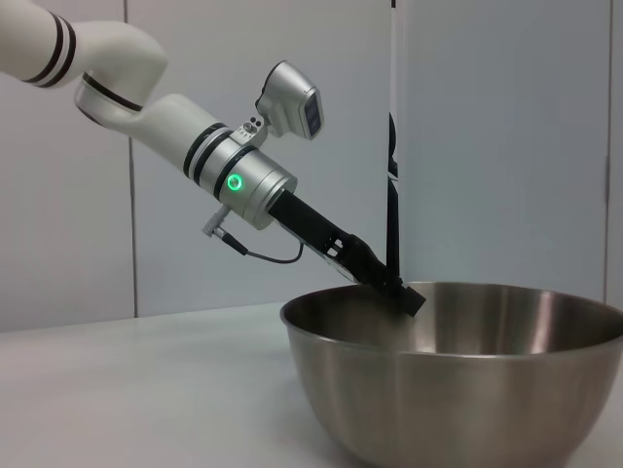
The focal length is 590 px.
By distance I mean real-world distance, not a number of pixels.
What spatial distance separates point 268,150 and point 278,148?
1.7cm

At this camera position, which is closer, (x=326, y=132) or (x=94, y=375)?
(x=94, y=375)

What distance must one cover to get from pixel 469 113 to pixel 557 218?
21.2 centimetres

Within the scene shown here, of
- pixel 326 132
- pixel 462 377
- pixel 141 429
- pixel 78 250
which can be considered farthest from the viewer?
pixel 326 132

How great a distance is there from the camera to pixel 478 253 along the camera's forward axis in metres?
0.854

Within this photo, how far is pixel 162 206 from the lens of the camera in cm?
82.4

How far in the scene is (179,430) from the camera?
0.432 m

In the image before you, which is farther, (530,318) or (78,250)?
(78,250)

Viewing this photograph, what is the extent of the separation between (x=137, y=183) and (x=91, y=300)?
16.8 cm

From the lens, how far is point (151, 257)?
2.698 feet

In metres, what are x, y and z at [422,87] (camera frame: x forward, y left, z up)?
(0.939, -0.166, 0.235)

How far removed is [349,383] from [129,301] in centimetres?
56.1

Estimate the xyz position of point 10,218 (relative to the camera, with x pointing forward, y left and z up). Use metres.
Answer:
(0.739, 0.382, 0.020)

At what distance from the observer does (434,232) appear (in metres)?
0.946

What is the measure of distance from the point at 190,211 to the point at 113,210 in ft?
0.341

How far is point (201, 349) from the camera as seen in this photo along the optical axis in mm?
648

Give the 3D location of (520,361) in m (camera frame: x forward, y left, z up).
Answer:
(0.285, -0.097, -0.060)

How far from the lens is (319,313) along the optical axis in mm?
477

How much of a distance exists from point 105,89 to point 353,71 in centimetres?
52.1

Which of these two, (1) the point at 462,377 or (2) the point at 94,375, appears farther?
(2) the point at 94,375

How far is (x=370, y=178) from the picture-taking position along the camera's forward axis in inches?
38.52

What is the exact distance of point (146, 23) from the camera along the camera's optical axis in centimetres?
78.9

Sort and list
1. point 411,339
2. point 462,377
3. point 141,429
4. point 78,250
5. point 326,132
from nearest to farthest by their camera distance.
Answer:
point 462,377 → point 141,429 → point 411,339 → point 78,250 → point 326,132
